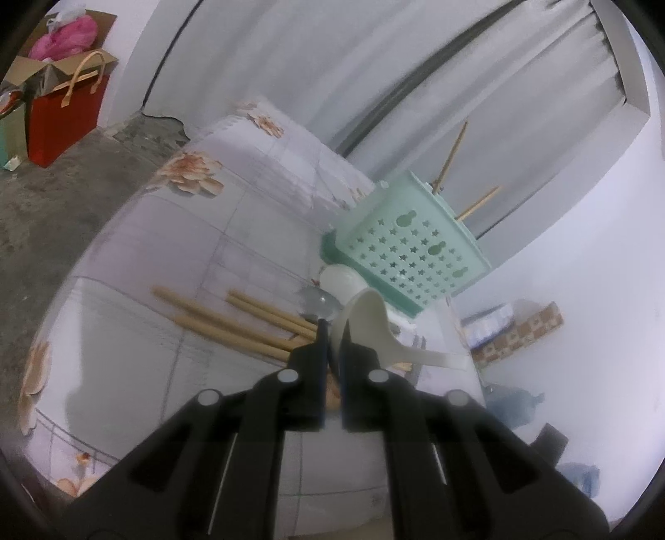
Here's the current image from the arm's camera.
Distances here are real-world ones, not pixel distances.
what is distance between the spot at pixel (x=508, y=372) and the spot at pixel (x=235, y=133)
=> It comes to 203 centimeters.
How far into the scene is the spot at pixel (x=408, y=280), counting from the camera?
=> 33 centimeters.
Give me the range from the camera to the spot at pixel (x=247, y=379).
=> Depth: 16 centimeters.
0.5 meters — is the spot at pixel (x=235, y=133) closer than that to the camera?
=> Yep.
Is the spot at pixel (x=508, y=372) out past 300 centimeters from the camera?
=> Nope.
